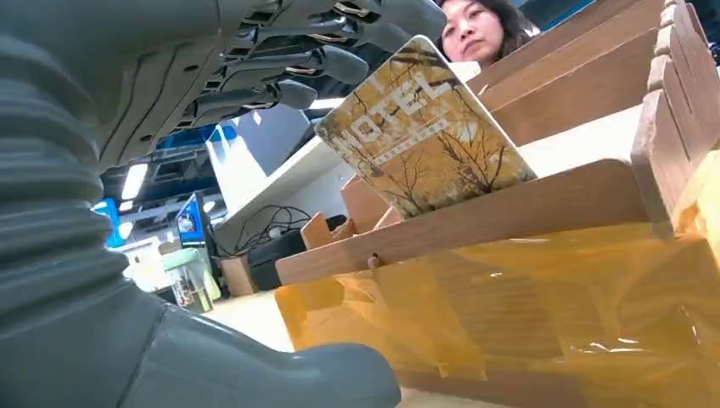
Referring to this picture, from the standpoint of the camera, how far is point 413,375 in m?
0.145

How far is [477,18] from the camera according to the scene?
2.246ft

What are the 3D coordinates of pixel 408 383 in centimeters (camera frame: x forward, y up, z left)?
(14.8, -7.3, -1.7)

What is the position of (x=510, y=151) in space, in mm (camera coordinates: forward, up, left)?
(95, 14, -38)

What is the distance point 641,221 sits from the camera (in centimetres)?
7.7

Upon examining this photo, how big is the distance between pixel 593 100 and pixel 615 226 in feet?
0.282

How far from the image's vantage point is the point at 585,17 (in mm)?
184

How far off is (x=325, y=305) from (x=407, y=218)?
0.072 m

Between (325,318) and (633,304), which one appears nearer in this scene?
(633,304)

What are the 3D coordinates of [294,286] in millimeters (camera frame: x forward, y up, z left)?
(196, -44, 39)

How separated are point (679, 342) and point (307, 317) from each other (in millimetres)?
154

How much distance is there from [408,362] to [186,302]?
58.6 centimetres

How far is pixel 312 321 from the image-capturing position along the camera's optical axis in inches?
7.50

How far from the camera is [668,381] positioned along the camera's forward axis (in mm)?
80

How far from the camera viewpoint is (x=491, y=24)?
0.685 m

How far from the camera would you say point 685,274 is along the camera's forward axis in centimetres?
7.4

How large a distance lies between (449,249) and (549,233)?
1.30 inches

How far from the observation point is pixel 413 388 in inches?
5.78
